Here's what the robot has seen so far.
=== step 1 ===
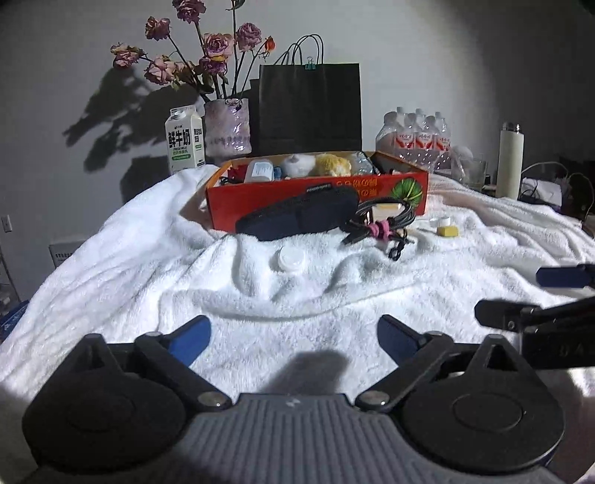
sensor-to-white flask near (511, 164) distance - 18.9 inches
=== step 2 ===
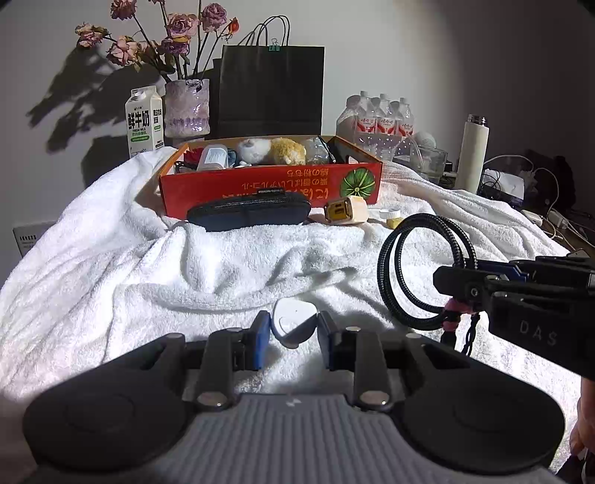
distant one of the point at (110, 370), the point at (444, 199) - The point at (444, 199)
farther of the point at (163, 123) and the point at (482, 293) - The point at (163, 123)
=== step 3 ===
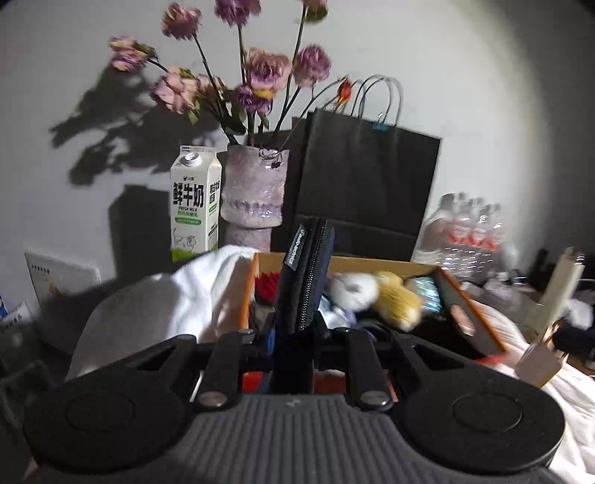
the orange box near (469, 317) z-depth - 13.6 inches
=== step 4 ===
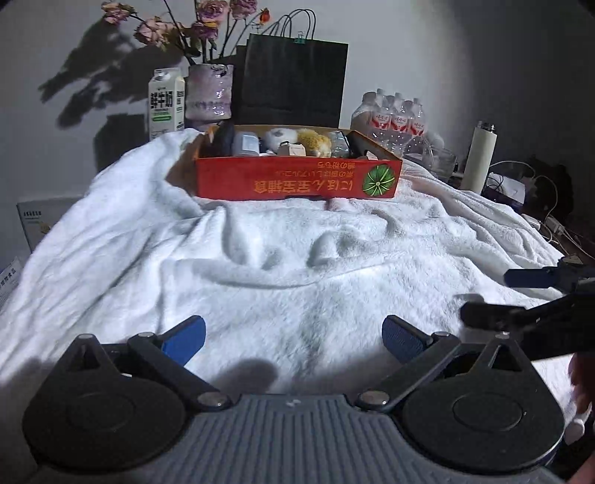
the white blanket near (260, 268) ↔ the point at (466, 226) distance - 12.8 inches
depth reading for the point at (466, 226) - 14.8 inches
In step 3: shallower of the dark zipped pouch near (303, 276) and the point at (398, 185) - The dark zipped pouch near (303, 276)
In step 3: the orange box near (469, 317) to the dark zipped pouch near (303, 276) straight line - 13.6 inches
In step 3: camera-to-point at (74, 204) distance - 24.0 inches
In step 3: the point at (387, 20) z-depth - 16.8 inches
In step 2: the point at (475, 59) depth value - 24.8 inches
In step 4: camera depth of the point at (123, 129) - 26.4 inches
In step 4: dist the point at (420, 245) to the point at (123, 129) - 33.2 inches
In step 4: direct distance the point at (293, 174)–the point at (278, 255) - 6.1 inches
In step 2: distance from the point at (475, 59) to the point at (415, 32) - 9.8 inches
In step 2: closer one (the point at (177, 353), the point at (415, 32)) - The point at (177, 353)
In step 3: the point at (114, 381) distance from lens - 2.2 inches
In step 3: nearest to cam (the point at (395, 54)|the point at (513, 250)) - The point at (395, 54)
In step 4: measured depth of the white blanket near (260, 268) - 10.3 inches
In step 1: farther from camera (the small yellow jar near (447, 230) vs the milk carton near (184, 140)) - The milk carton
